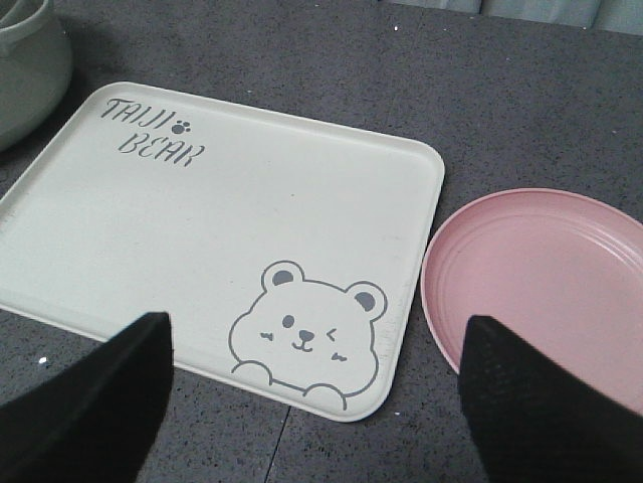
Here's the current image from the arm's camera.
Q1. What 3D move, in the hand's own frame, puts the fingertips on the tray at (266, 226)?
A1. left by 45 millimeters, down by 88 millimeters, forward by 308 millimeters

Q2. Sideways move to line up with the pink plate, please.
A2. right by 183 millimeters

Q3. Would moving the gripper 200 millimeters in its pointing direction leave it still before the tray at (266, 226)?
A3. yep

